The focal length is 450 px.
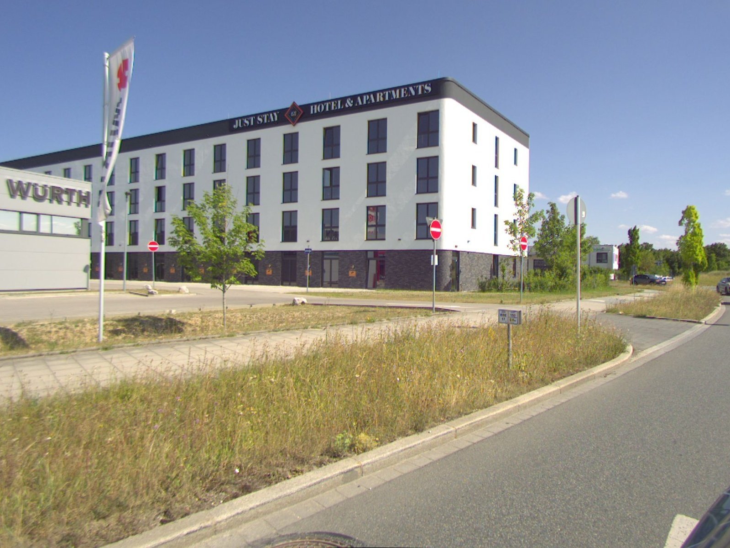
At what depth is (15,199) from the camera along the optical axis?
1003 inches

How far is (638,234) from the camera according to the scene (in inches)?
2239

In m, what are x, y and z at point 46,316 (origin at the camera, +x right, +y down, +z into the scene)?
(-11.04, 1.41, 15.97)

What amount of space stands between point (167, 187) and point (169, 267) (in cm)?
767

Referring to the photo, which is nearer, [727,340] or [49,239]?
[727,340]

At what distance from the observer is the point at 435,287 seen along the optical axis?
1250 inches

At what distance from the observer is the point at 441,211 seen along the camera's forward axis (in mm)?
31493

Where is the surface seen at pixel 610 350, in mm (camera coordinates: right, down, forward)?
(4140, 1247, 7564)

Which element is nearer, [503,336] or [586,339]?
[586,339]

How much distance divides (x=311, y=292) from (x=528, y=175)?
2619 centimetres

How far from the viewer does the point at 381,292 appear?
91.3ft

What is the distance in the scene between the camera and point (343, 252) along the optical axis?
116 feet

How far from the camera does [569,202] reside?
975 centimetres

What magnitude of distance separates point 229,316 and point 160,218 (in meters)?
33.7

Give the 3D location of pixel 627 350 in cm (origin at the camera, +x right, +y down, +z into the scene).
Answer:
(465, 131, 795)

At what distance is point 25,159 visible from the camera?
2269 inches

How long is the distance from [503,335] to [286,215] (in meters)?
31.6

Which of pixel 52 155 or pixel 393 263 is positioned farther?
pixel 52 155

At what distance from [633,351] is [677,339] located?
2801 millimetres

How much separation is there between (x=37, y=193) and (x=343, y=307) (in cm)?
2090

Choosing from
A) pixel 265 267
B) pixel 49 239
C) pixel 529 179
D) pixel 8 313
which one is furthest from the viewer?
pixel 529 179

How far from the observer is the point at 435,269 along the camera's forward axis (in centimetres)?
3174

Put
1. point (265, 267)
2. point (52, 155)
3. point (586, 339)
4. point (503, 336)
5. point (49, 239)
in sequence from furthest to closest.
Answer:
point (52, 155)
point (265, 267)
point (49, 239)
point (503, 336)
point (586, 339)
